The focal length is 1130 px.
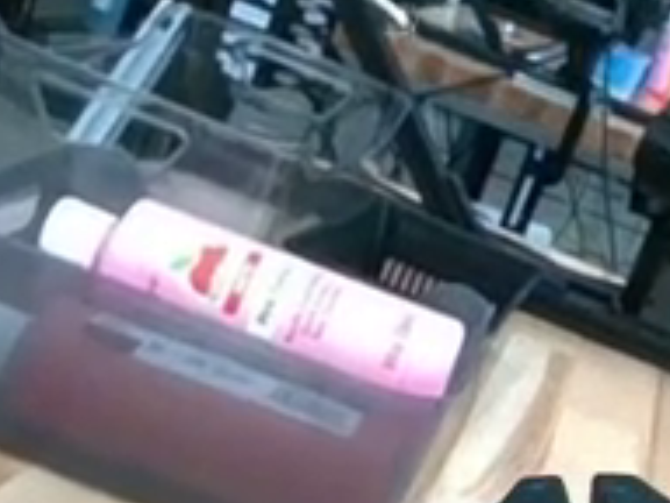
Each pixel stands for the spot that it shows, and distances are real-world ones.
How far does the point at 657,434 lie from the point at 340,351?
0.921 ft

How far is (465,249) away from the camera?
2.360ft

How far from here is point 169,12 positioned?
0.772 metres

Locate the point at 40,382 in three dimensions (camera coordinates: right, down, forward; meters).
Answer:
(-0.102, 0.047, 0.413)

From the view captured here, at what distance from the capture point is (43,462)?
0.419 metres

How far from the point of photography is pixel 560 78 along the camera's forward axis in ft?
6.201

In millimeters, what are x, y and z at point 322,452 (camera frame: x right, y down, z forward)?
(-3, 71, 401)

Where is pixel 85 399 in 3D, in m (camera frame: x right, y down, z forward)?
(-0.086, 0.053, 0.411)

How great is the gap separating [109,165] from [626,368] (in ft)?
1.196

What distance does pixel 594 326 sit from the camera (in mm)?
739

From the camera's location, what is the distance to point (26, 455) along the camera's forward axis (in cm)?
42.0

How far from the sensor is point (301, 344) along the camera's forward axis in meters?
0.415

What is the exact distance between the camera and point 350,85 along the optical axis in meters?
0.769

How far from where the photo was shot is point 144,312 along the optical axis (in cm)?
40.9

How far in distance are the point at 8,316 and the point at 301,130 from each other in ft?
1.287
